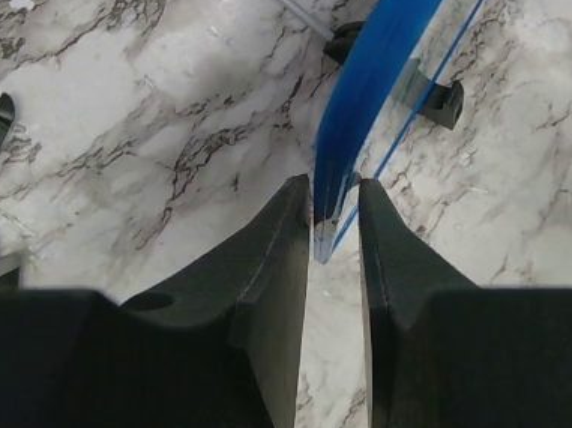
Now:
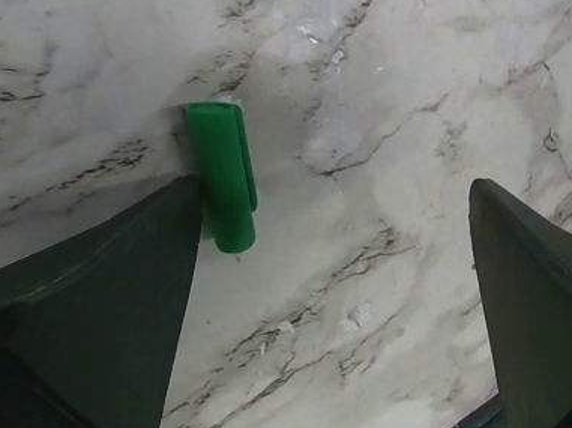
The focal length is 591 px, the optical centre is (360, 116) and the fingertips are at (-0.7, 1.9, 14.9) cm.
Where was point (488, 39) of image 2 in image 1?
[512, 209]
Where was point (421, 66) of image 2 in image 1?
[479, 255]
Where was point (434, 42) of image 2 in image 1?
[479, 238]
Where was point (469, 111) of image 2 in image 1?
[527, 253]
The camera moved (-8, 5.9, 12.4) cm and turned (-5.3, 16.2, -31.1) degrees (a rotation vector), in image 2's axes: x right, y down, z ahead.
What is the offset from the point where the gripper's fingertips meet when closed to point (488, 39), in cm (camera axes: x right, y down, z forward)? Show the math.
In image 1: (512, 209)
Lens distortion: small
Corrected for the turn = (512, 209) rotated by (5.3, -16.2, 31.1) degrees = (296, 174)
Shift in x = 296 - 488 = -192 px
Pixels from centre = 296 - 360 = -64 px
Depth = (focal length * move right - pixels from centre * move ahead) / shift = (591 * (-8) - (-64) * 12.4) / (-192) = (-4728 - (-793.6)) / (-192) = -3934.4 / (-192) = 20.5 cm
Right of the camera = (x - centre x) * depth / focal length = (488 - 360) * 20.5 / 591 = 4.4 cm
Down from the camera = (y - centre y) * depth / focal length = (39 - 116) * 20.5 / 591 = -2.7 cm
Offset = (right, down, depth) - fingertips = (4.4, -2.7, 20.5) - (-0.7, 1.9, 14.9) = (5.1, -4.6, 5.6) cm
Between the fingers? no
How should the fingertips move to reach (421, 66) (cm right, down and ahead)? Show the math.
In image 1: (479, 255)
Lens distortion: small
Corrected for the turn = (479, 255) rotated by (5.3, -16.2, 31.1) degrees = (245, 197)
Shift in x = 245 - 421 = -176 px
Pixels from centre = 245 - 360 = -115 px
Depth = (focal length * move right - pixels from centre * move ahead) / shift = (591 * (-8) - (-115) * 12.4) / (-176) = (-4728 - (-1426)) / (-176) = -3302 / (-176) = 18.8 cm
Right of the camera = (x - centre x) * depth / focal length = (421 - 360) * 18.8 / 591 = 1.9 cm
Down from the camera = (y - centre y) * depth / focal length = (66 - 116) * 18.8 / 591 = -1.6 cm
Offset = (right, down, depth) - fingertips = (1.9, -1.6, 18.8) - (-0.7, 1.9, 14.9) = (2.6, -3.5, 3.9) cm
Between the fingers? no
